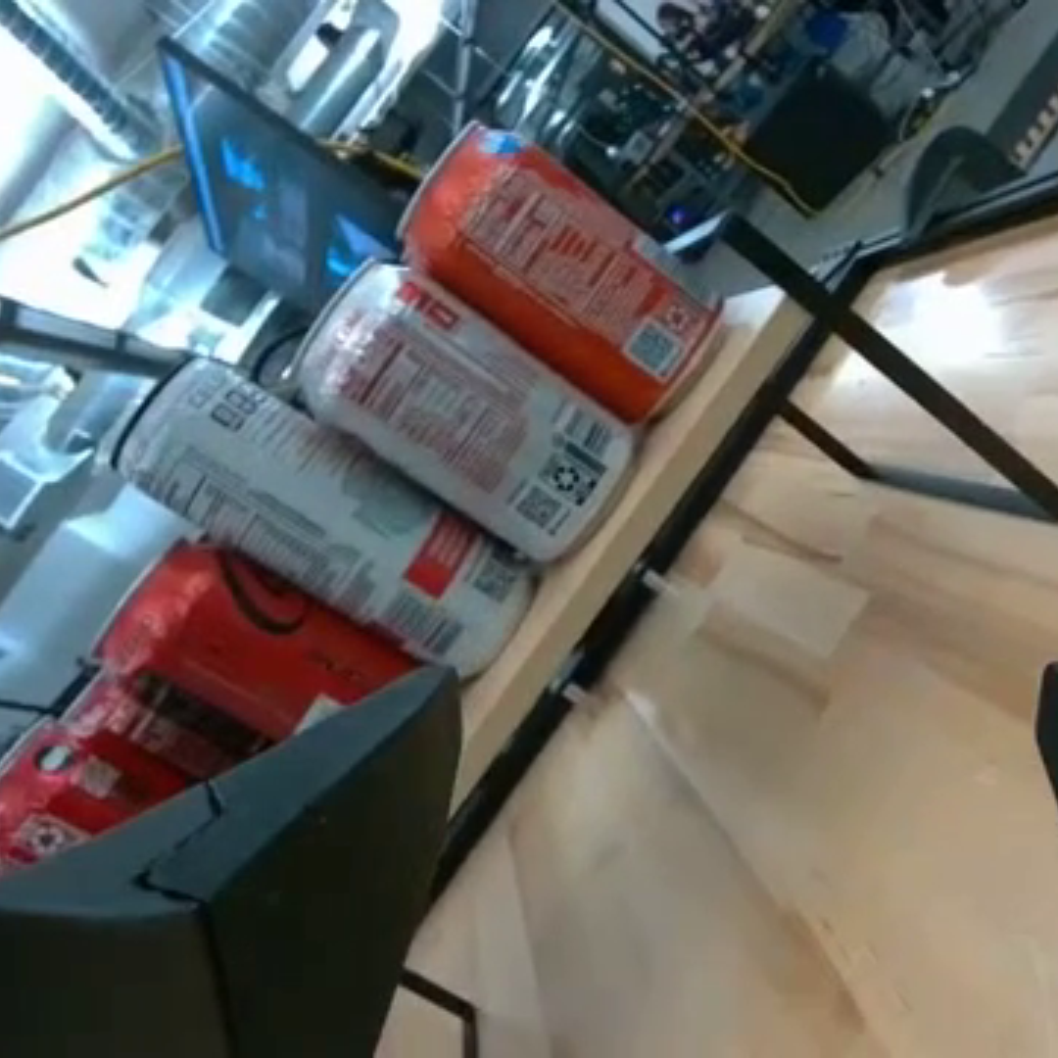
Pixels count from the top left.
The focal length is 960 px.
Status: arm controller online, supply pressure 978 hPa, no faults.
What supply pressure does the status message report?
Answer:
The reported supply pressure is 978 hPa.
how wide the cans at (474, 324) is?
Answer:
0.062 meters.
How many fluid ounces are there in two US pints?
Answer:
There are 32 US fluid ounces in two US pints.
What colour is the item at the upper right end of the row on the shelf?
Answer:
Orange-red
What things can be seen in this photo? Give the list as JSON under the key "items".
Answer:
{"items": ["drink cans", "wooden shelf", "metal frame", "wooden surface", "gripper fingers", "screen", "cables"]}
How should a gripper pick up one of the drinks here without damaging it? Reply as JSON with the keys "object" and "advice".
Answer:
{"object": "drink can", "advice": "Grip it gently around the middle so the thin metal does not dent, and lift it clear of its neighbours without knocking them over."}
